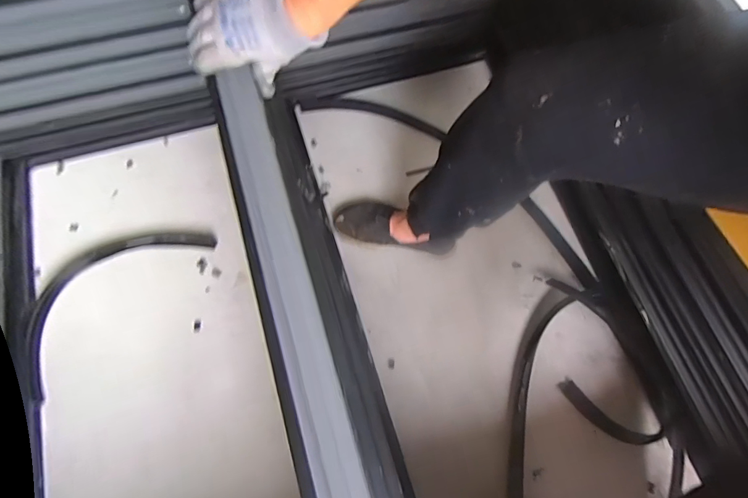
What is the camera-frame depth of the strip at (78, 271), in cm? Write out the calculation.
Opposite edges: (29, 394), (211, 232)
Physical span across the line of sight ≈ 47.7 cm
Apparent span = √((211 − 29)² + (394 − 232)²) = 244 px
Focal length ≈ 420 px
Distance = focal length × physical span ÷ apparent span = 420 × 47.7 ÷ 244 = 82.1 cm
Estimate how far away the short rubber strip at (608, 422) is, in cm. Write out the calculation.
Opposite edges: (558, 387), (665, 436)
Physical span across the line of sight ≈ 21.2 cm
Apparent span = √((665 − 558)² + (436 − 387)²) = 118 px
Distance = focal length × physical span ÷ apparent span = 420 × 21.2 ÷ 118 = 75.5 cm
